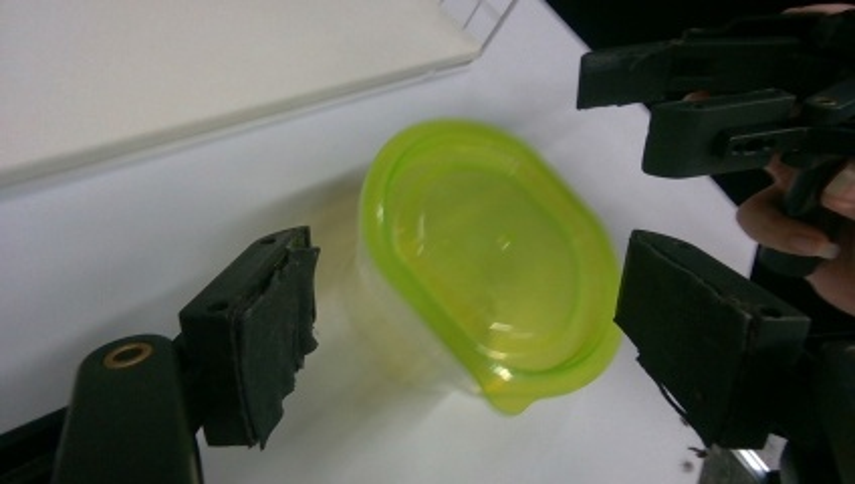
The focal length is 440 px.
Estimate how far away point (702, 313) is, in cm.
7.7
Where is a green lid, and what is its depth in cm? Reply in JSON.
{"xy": [489, 247], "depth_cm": 15.6}
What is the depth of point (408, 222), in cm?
14.3
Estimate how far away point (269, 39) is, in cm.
21.3
